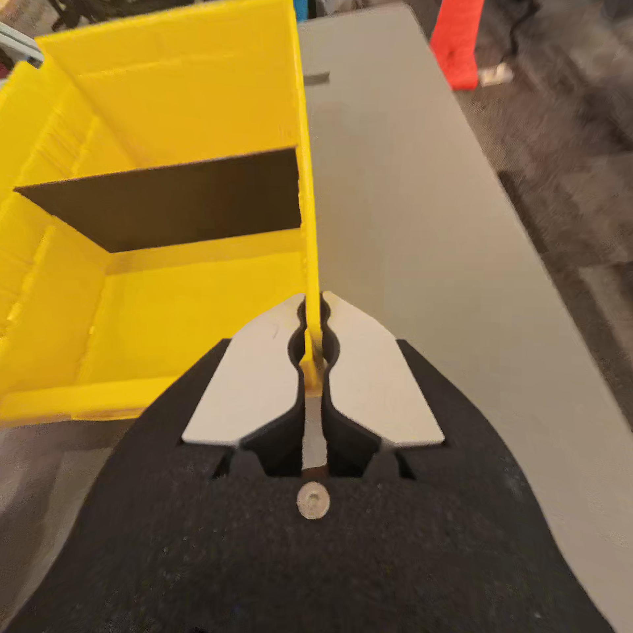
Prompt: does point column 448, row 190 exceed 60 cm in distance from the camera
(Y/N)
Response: N.

